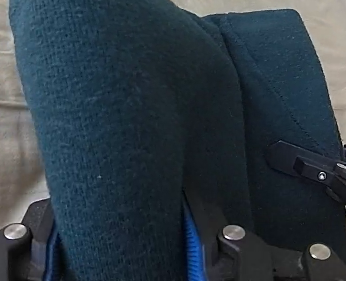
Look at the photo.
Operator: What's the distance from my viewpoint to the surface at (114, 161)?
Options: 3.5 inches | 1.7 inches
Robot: 3.5 inches
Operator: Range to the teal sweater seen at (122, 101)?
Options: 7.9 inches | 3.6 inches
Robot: 3.6 inches
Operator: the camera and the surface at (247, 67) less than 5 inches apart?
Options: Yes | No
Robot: No
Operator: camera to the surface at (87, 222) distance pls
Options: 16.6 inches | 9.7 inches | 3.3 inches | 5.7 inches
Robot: 3.3 inches
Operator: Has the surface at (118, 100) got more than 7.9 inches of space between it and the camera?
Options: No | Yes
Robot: No
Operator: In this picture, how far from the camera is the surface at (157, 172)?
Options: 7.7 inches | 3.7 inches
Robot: 3.7 inches
